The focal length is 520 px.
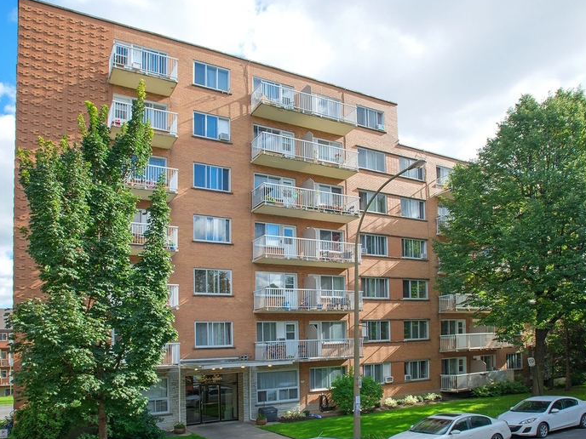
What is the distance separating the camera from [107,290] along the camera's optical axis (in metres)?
13.1

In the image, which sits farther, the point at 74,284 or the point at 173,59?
the point at 173,59

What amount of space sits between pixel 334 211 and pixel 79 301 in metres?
17.8

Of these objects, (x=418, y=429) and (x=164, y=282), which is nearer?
(x=164, y=282)

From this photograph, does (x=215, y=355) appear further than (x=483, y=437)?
Yes

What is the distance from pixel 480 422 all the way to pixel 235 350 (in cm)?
1204

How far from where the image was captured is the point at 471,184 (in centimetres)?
2797

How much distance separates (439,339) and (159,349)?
2429 centimetres

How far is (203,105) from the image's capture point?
86.0 feet

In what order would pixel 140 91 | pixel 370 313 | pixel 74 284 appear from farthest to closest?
pixel 370 313, pixel 140 91, pixel 74 284

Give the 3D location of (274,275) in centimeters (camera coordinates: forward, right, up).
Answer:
(2717, -96, -290)

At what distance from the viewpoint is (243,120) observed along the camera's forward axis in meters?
27.4

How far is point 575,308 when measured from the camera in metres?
25.0

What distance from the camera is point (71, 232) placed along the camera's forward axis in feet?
41.3

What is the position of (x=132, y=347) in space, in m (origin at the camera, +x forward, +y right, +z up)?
(12.87, -3.97, -3.17)

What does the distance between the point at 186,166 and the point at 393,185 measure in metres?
14.2

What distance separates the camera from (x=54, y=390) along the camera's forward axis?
1185 centimetres

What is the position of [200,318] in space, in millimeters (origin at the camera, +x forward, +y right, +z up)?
(24429, -4333, -4650)

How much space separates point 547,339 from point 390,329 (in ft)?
38.4

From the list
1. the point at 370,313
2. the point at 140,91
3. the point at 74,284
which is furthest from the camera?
the point at 370,313

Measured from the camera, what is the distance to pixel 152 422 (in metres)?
20.7

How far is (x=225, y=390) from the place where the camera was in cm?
2503

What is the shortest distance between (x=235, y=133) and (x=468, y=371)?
22.1m
